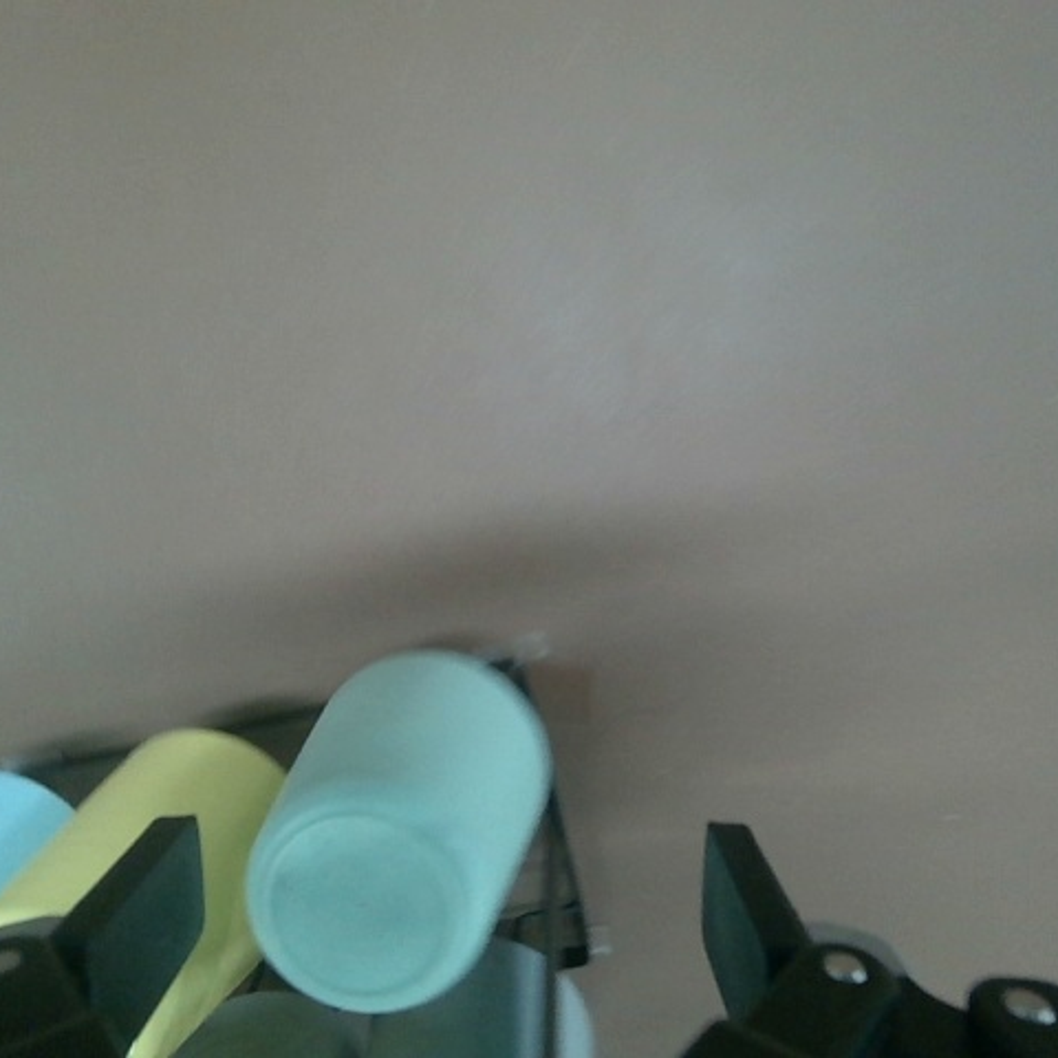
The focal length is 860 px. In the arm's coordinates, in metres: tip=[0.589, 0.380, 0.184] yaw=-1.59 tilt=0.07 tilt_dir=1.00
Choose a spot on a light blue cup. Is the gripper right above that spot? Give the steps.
Light blue cup: at (397, 832)
Where the gripper would land: (498, 700)
Offset right in the picture ≈ -0.020 m
Offset up in the picture ≈ -0.013 m
Picture right, in the arm's axes = (cos(yaw), sin(yaw)) = (cos(-1.59), sin(-1.59)) = (-0.019, -1.000)
Picture up, in the arm's axes = (-sin(yaw), cos(yaw)) = (1.000, -0.019)
Move = offset right × picture right + offset up × picture up = -0.020 × (-0.019, -1.000) + (-0.013) × (1.000, -0.019) = (-0.013, 0.020) m
Target = tip + move = (0.589, 0.380) + (-0.013, 0.020) = (0.576, 0.400) m
Length of the move = √((-0.013)² + 0.020²) = 0.024 m
Lined up (within 0.02 m)? 0.024 ≥ 0.02, so no
